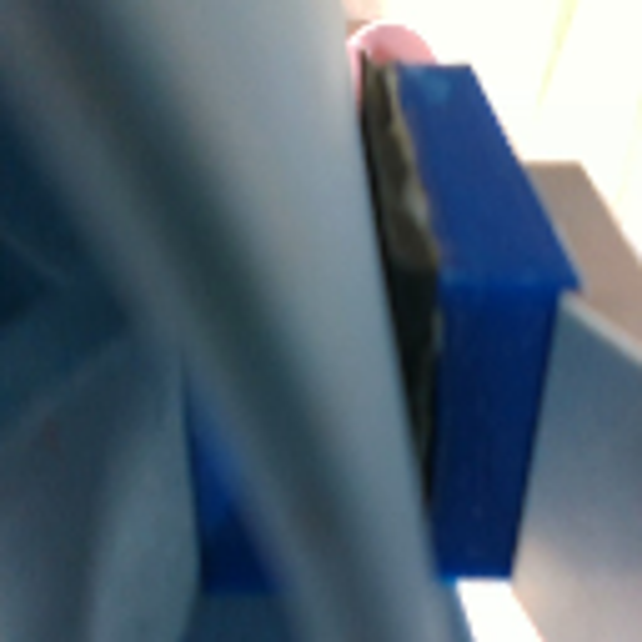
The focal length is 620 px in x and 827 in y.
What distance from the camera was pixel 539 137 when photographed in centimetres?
44.8

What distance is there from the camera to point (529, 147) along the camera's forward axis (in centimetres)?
44.9

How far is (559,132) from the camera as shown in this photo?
45.1cm

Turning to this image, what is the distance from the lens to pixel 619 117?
1.505ft

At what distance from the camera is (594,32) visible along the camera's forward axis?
442 millimetres

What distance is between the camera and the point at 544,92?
1.453ft

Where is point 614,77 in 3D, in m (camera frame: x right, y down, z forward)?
(0.211, -0.131, 0.452)

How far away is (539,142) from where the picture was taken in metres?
0.449

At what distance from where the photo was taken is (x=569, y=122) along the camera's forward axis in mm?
451

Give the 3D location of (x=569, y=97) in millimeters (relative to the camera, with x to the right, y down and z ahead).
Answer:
(177, -119, 448)

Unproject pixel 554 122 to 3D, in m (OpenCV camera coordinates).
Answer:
(0.167, -0.106, 0.448)

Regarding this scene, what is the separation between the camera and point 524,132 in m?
0.446
